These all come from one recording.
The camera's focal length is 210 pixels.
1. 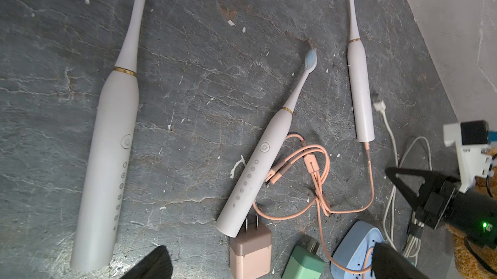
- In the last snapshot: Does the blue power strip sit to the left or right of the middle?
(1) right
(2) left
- (1)
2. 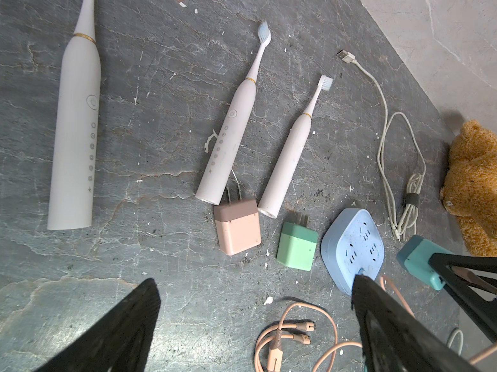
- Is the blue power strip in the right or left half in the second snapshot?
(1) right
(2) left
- (1)
